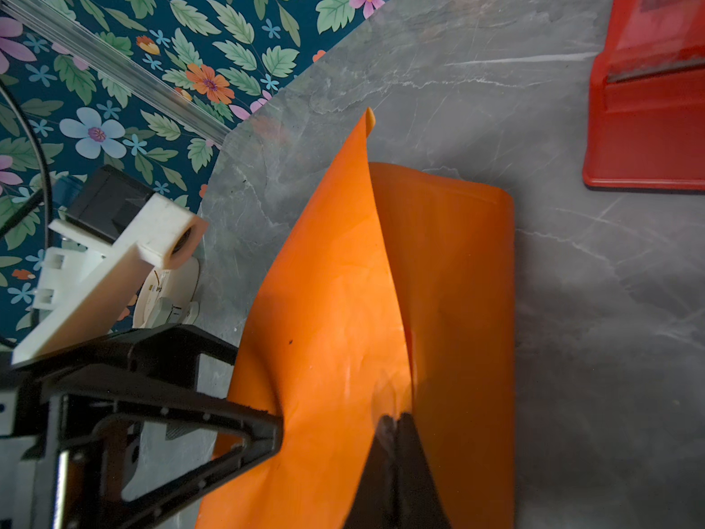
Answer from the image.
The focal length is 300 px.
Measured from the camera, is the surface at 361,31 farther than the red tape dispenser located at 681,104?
yes
